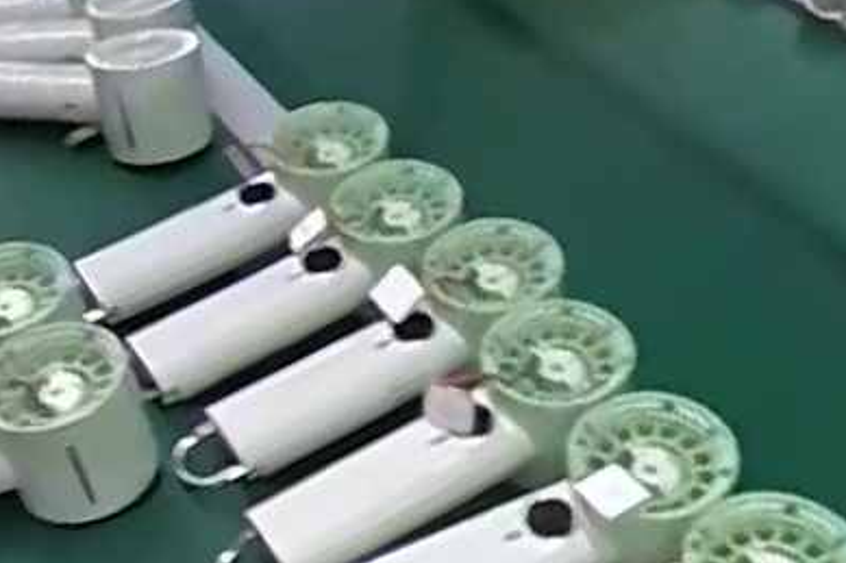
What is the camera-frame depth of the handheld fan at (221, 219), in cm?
66.9
